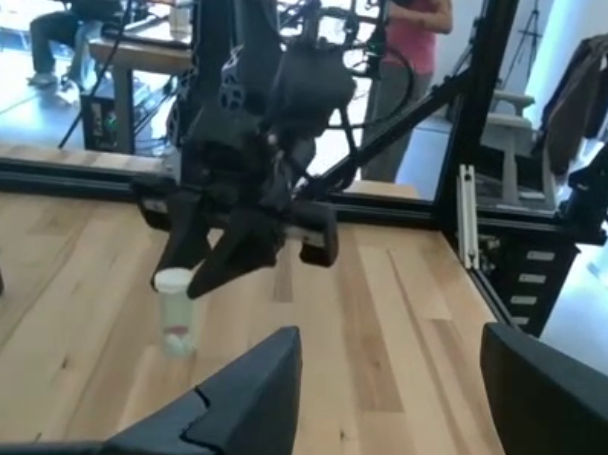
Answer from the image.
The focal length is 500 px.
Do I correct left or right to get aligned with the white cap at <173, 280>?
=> Left
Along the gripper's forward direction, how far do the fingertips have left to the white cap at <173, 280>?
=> 233 millimeters
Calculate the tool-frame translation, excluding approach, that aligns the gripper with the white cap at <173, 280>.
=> 135 millimeters left, 79 millimeters down
